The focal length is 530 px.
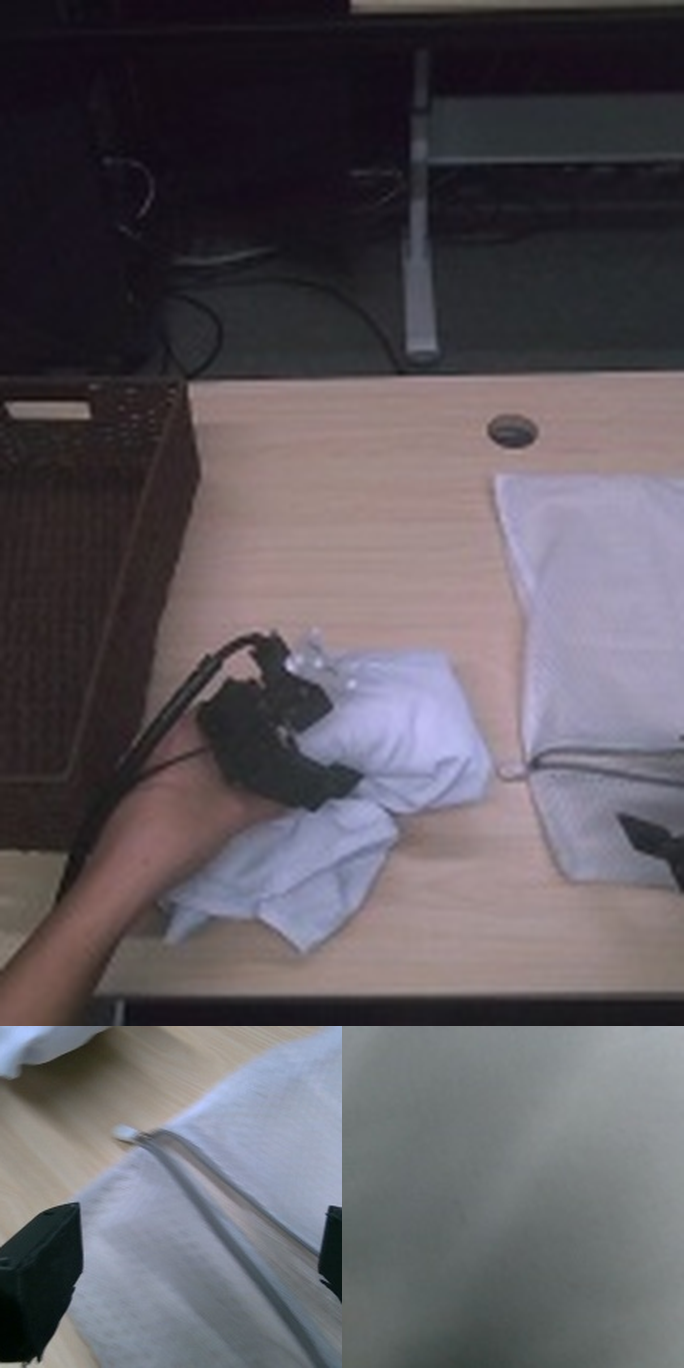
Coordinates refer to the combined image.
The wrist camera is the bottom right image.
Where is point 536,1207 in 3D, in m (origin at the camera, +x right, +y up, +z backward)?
(0.002, -0.001, -0.053)

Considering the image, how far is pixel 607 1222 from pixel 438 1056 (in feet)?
0.080

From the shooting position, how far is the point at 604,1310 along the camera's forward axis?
0.171ft

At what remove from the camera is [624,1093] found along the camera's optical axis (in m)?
0.053

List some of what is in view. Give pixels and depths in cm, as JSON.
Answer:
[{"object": "white garment", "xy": [541, 1212], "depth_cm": 5.3}]

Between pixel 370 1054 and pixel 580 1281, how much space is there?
33 mm

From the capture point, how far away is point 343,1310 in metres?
0.059

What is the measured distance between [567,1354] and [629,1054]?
3.0cm

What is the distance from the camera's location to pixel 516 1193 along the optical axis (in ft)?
0.175

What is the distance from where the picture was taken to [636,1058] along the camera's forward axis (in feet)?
0.177

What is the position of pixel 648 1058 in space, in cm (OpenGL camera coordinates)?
(1.3, 1.3, -5.4)

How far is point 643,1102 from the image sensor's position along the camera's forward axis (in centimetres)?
5.3

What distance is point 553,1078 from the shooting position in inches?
2.11

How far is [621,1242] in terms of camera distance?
52 mm

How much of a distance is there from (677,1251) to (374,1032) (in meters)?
0.039
